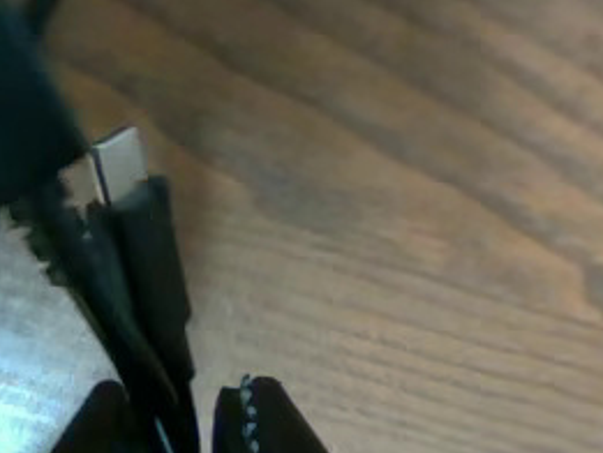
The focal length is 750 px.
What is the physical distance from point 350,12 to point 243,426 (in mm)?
92

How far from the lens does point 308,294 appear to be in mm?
157

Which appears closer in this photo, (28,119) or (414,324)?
(28,119)

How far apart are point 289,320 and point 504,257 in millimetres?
50

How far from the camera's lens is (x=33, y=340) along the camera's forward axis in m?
0.14

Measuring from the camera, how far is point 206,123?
0.468ft

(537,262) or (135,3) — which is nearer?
(135,3)

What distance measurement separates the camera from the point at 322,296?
15.8 centimetres

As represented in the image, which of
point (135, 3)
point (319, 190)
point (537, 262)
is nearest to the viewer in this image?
point (135, 3)

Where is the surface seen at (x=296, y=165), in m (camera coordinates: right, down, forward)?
(-0.001, -0.012, 0.151)

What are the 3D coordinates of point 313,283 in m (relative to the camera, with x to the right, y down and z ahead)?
(0.002, 0.011, 0.157)

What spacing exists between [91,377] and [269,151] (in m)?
0.06

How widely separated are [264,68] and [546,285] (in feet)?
0.26

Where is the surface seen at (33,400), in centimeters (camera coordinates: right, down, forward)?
(-5.2, 3.4, 14.2)

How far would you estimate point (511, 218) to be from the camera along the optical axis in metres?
0.17

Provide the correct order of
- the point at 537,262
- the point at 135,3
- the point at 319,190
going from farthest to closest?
the point at 537,262 > the point at 319,190 > the point at 135,3

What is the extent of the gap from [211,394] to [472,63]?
86 millimetres

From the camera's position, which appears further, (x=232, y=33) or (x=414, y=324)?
(x=414, y=324)

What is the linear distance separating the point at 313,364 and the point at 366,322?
0.046 ft

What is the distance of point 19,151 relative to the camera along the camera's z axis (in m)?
0.09

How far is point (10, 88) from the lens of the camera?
0.278 feet

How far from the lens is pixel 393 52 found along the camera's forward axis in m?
0.15

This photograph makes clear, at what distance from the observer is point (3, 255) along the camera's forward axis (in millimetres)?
134
